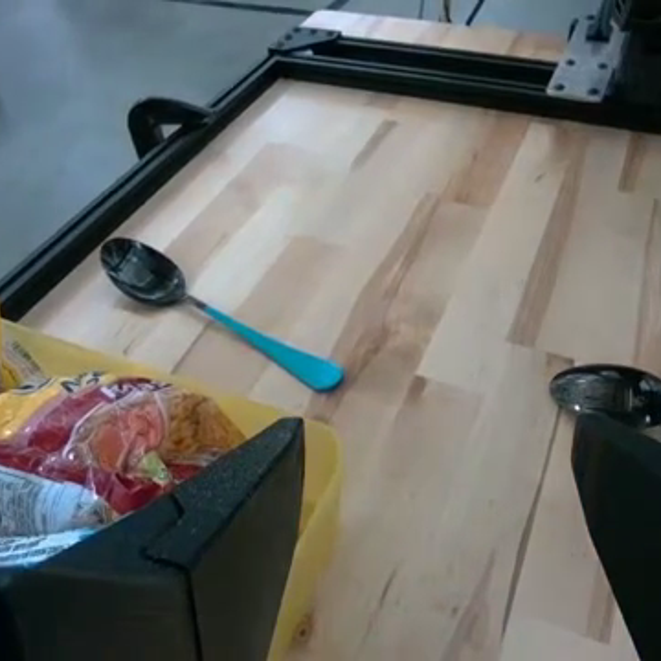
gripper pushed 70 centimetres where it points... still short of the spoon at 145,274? no
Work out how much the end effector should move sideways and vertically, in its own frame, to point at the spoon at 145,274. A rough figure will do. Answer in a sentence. Aligning the claw with the spoon at 145,274 in the tool frame takes 18 centimetres to the left and 4 centimetres down.
